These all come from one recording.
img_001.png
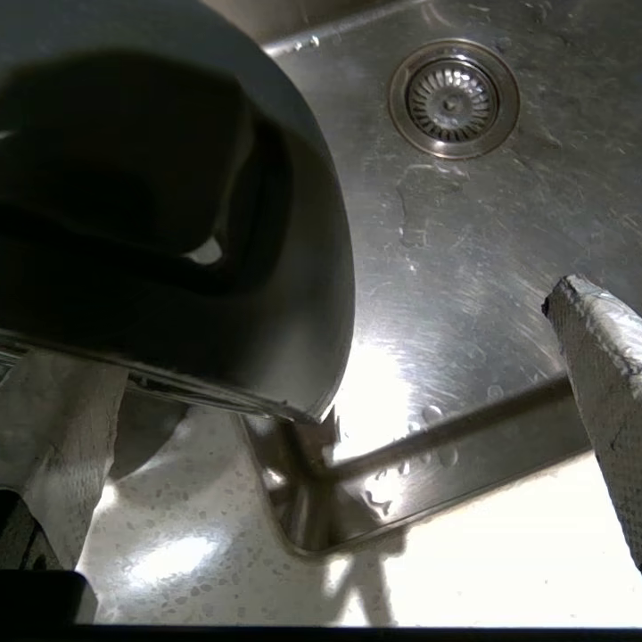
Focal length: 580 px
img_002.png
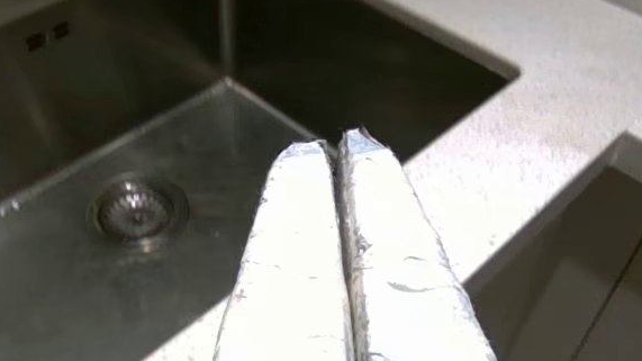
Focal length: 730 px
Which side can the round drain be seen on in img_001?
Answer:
right
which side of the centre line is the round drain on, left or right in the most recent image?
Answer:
left
